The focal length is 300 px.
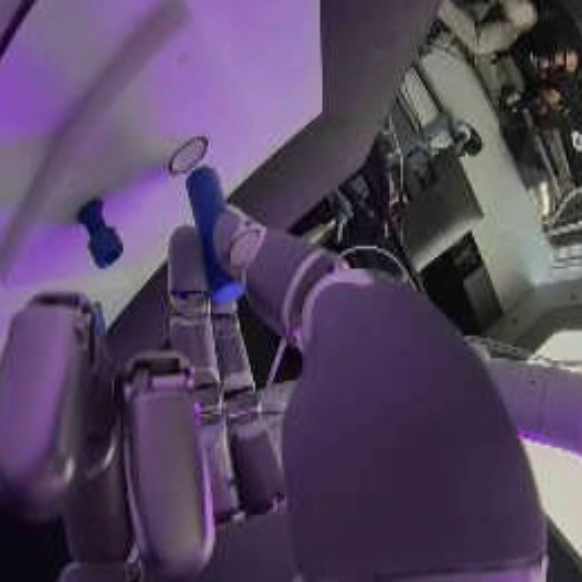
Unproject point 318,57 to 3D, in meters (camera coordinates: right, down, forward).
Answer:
(0.016, -0.109, 0.158)

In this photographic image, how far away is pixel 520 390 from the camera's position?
13.08 inches

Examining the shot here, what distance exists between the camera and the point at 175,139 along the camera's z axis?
123mm

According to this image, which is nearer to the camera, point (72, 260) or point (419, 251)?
point (72, 260)

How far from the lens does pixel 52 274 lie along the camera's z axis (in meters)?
0.119

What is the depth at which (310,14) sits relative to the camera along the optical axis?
0.119m

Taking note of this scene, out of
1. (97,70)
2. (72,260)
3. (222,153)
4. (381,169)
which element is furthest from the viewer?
(381,169)

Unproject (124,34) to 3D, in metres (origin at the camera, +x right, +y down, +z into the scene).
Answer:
(-0.047, -0.060, 0.068)

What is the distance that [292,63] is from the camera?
0.145 metres

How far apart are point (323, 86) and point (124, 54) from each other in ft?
0.502

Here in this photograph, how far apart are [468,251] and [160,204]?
3.261 metres

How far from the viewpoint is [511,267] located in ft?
9.004

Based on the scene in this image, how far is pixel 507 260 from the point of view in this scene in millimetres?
2745

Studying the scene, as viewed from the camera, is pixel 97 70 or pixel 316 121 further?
pixel 316 121

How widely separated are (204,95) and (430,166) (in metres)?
1.535

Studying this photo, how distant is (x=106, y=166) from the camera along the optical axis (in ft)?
0.325

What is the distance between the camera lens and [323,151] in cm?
33.8

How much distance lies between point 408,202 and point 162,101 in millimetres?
1510

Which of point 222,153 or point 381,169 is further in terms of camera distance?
point 381,169

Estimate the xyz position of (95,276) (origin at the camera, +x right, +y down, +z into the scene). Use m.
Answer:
(-0.117, -0.010, 0.158)

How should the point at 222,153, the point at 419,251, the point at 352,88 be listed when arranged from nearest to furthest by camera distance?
the point at 222,153 → the point at 352,88 → the point at 419,251

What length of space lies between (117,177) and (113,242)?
0.072 feet

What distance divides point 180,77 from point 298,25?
6.1 centimetres
